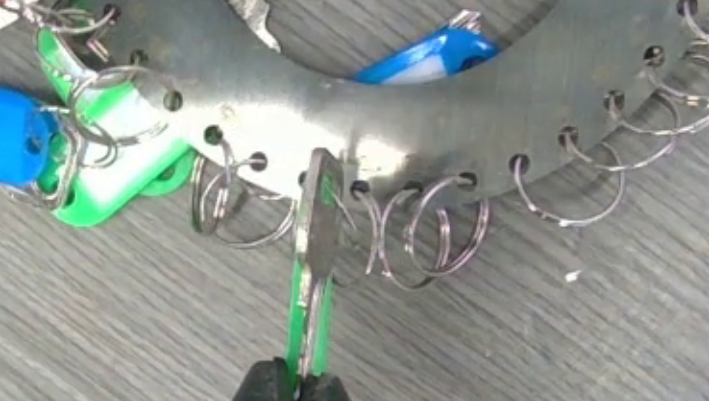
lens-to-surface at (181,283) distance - 20 centimetres
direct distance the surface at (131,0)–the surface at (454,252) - 9 centimetres
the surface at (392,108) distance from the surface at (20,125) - 8 centimetres
